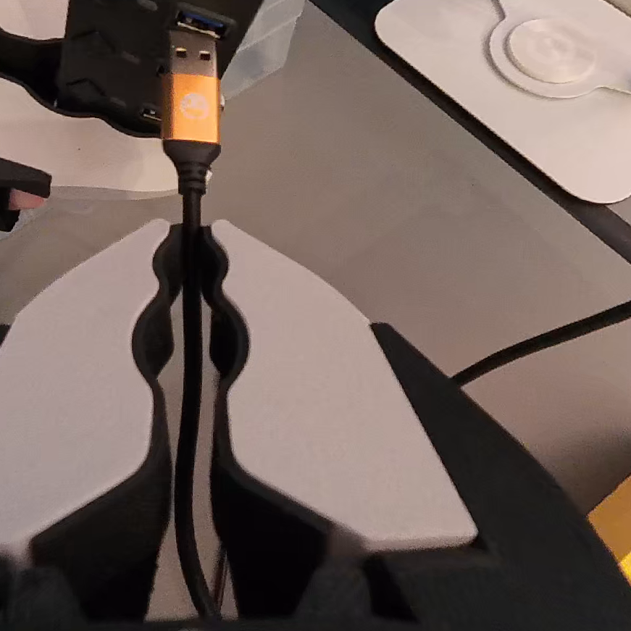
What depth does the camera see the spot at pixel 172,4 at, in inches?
5.1 inches.
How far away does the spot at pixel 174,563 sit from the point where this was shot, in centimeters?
30.9 centimeters.
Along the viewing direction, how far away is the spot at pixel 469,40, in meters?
0.468 meters.
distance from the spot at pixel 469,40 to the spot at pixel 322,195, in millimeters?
186 millimeters.
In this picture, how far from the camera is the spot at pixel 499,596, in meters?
0.067 meters.
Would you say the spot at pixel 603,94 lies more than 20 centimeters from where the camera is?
Yep.
